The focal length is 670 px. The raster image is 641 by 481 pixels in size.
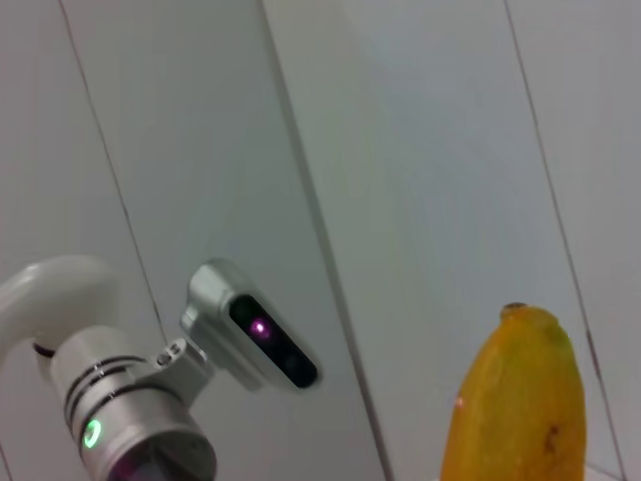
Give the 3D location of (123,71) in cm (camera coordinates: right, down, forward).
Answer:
(-39.1, -33.5, 134.7)

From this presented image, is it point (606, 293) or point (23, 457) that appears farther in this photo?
point (23, 457)

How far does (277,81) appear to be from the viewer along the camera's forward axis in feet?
4.50

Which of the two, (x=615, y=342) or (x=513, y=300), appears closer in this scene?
(x=615, y=342)

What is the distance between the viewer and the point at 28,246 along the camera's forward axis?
1.35 metres

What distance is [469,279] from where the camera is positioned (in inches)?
31.56

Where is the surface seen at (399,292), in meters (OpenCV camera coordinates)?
(0.124, 0.082, 1.048)

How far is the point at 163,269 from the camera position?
1.38m

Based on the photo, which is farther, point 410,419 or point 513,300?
point 410,419

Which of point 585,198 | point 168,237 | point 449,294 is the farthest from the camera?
point 168,237

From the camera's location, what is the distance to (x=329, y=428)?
1.42 meters

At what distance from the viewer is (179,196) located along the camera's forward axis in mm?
1372

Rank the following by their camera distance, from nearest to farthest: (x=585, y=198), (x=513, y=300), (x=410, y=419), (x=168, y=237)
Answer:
(x=585, y=198) → (x=513, y=300) → (x=410, y=419) → (x=168, y=237)

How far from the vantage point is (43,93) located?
52.67 inches

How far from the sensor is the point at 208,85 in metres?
1.36

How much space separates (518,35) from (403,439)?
2.829ft

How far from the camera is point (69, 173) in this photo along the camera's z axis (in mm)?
1351

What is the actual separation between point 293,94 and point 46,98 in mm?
485

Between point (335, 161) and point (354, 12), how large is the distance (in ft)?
1.04

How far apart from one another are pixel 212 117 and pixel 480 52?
2.664 feet

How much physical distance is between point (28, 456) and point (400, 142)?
1033mm

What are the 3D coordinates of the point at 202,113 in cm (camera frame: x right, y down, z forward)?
(-23.8, -25.7, 136.5)

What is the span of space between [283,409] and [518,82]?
3.230 feet
